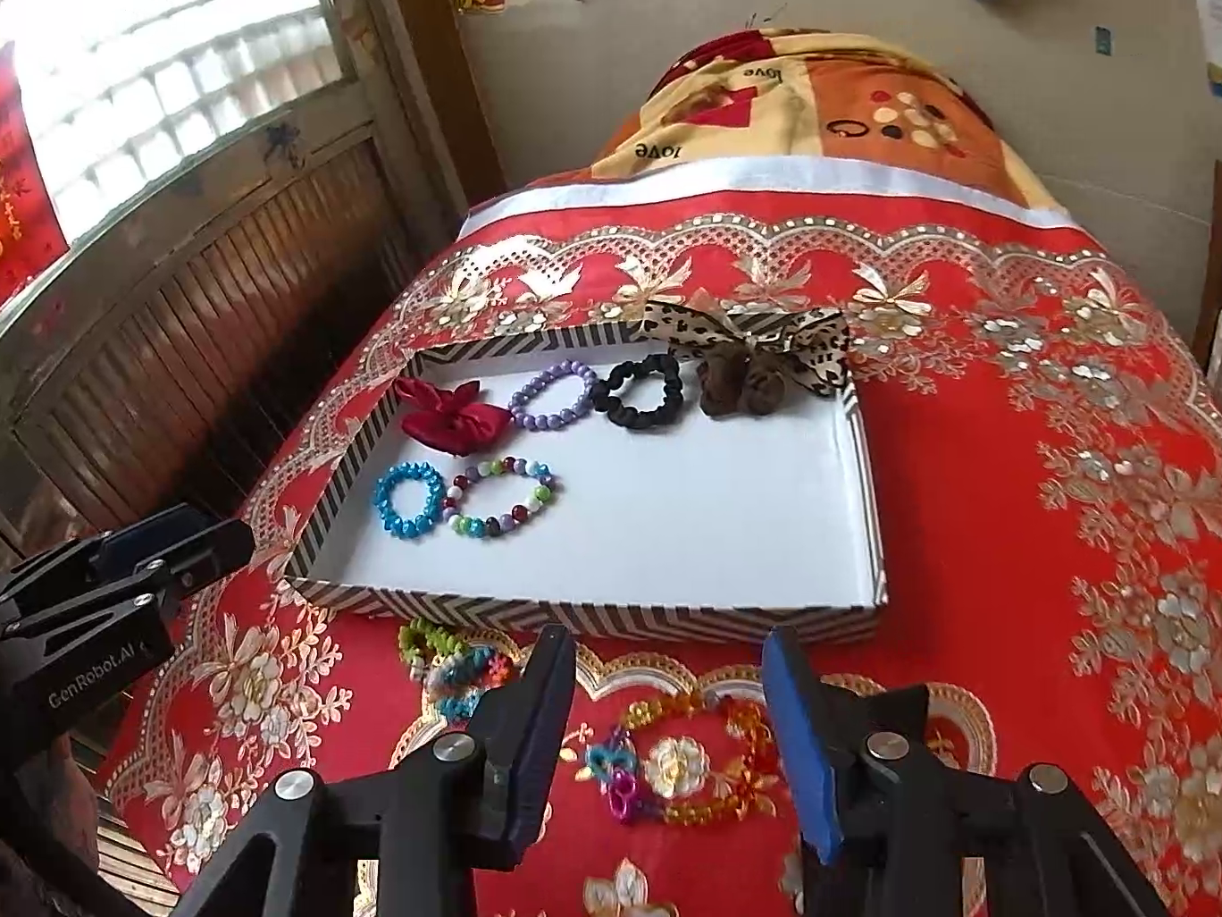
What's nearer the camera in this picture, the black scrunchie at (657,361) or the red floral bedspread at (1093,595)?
the red floral bedspread
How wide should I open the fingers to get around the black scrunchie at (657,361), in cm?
It measures about 6.0 cm.
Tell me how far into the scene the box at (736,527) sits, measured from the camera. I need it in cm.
It's 29.1 cm away.
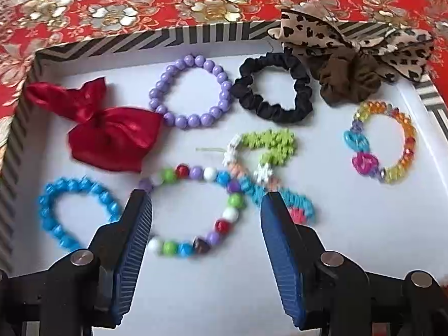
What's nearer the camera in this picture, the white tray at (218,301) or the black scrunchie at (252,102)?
the white tray
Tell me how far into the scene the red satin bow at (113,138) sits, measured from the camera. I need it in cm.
It's 19.6 cm away.
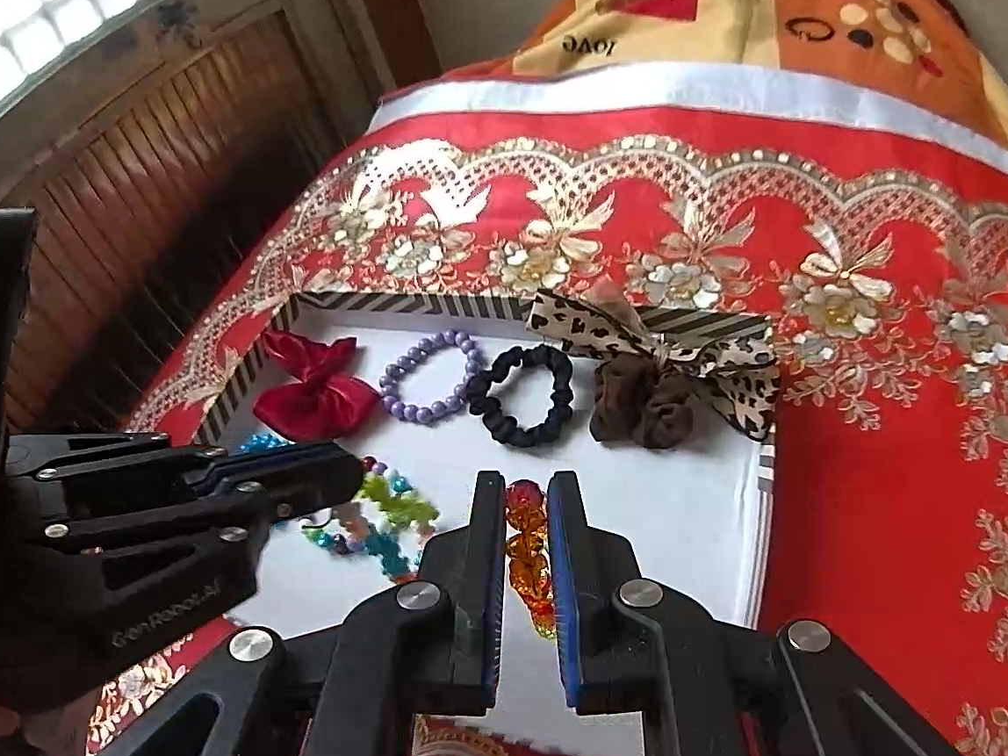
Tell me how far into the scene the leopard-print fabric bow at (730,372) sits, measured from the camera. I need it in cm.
It's 24.0 cm away.
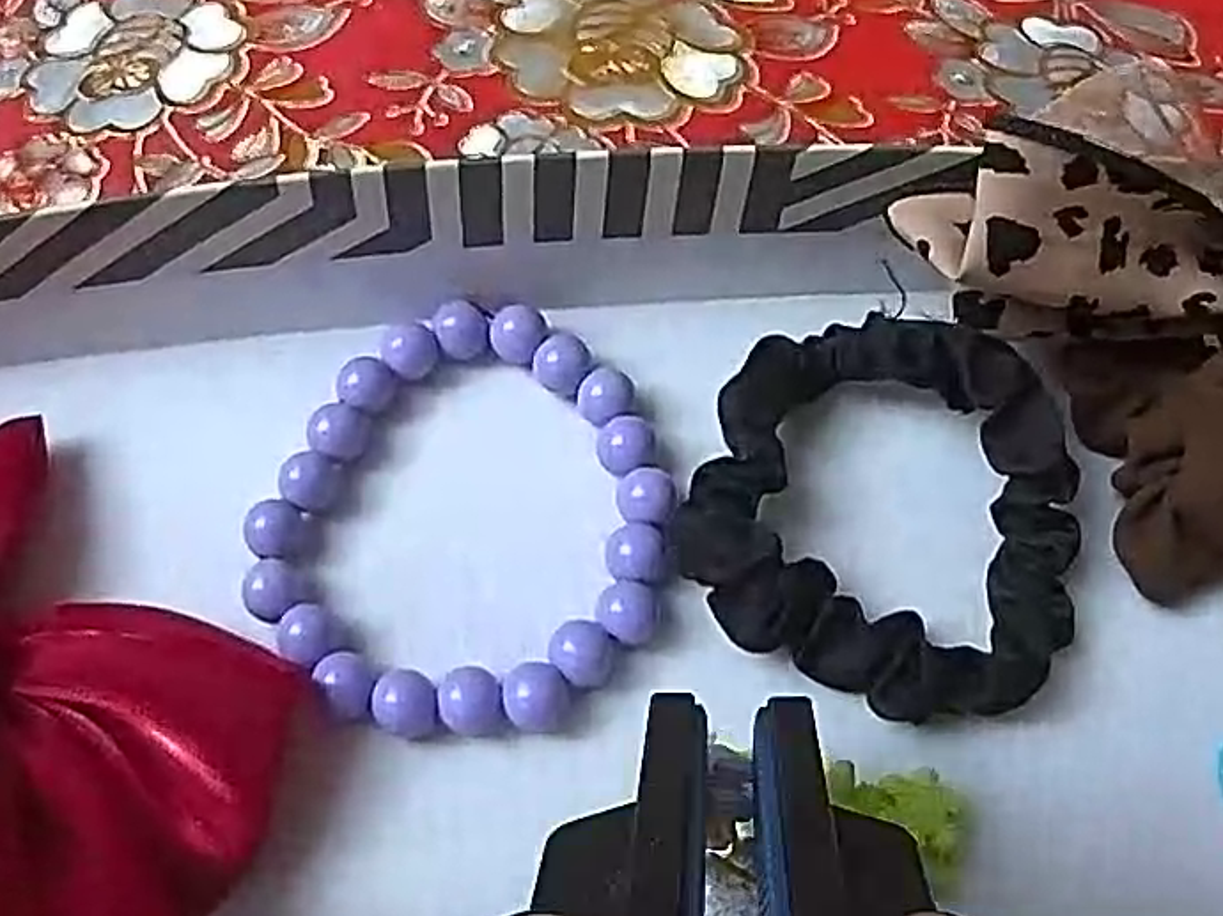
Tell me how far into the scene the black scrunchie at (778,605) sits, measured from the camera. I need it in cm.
It's 15.5 cm away.
